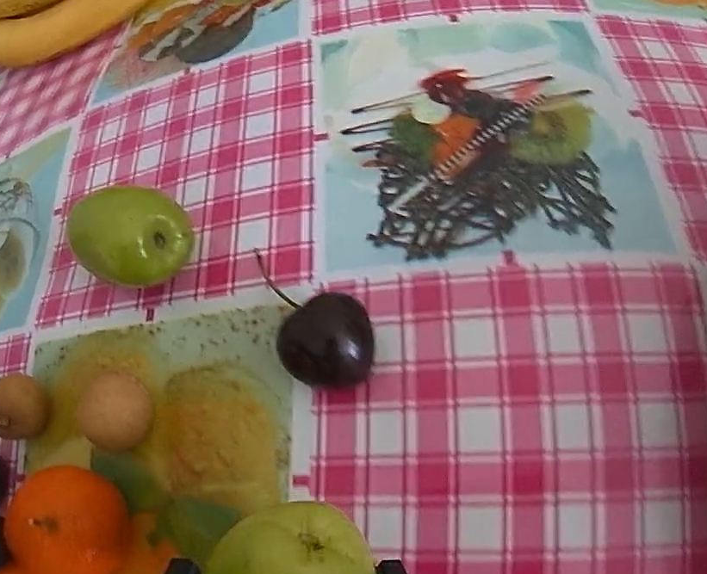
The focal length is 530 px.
From where this photo was taken, how far away is the surface at <489, 43>? [metres] Leave out the unit.
0.201
Is it the case that the surface at <432, 395> lies farther from the camera than the surface at <319, 241>?
Nope
Estimate depth: the surface at <676, 202>. [metres] Leave out the unit.
0.155
How far from the camera would you say the surface at <407, 202> is? [metres] Leave out the unit.
0.176
